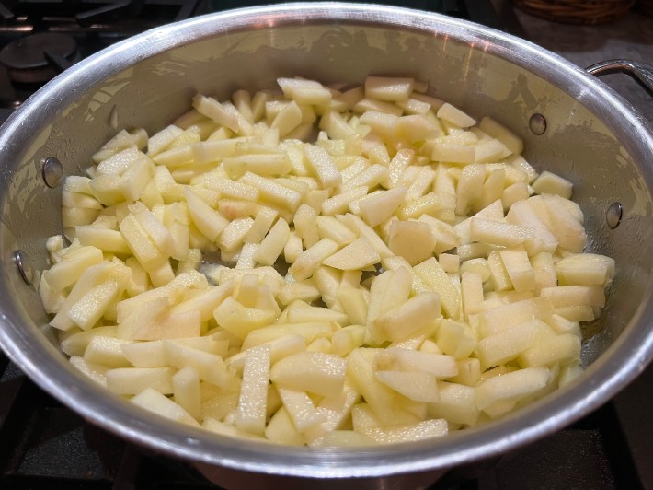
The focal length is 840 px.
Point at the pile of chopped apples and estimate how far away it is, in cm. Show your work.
Location: (324, 265)
Endpoints: (52, 261), (613, 270)
Span in the image = sqrt((613 - 52)**2 + (270 - 261)**2) = 561 px
Physical span ~ 26.0 cm
Distance = focal length * physical span / span in the image = 840 * 26.0 / 561 = 38.9 cm
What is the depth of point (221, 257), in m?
0.418
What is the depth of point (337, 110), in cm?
47.5
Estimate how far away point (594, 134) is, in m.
0.415
